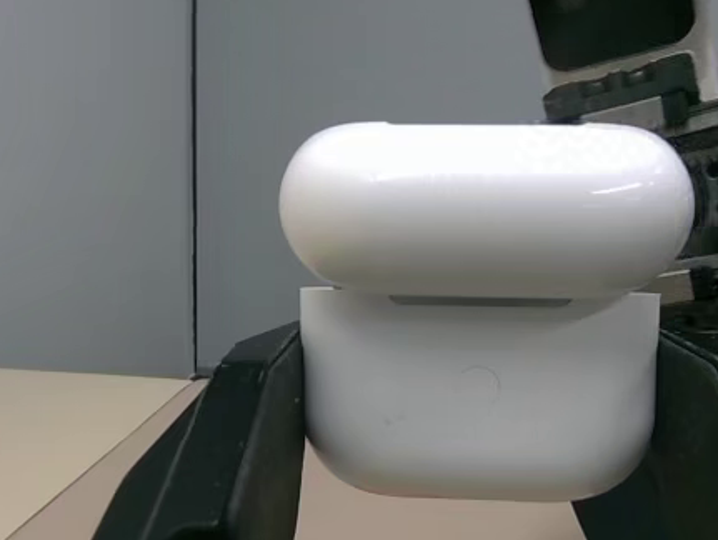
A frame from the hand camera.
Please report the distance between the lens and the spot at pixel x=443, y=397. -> Approx. 3.4 inches.
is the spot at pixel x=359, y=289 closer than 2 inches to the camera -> No.
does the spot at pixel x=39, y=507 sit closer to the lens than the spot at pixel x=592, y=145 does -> No.
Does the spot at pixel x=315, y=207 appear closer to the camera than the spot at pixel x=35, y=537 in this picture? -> Yes.
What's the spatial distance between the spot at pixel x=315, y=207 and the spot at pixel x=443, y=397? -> Approx. 1.2 inches.
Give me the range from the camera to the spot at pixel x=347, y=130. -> Approx. 3.2 inches.
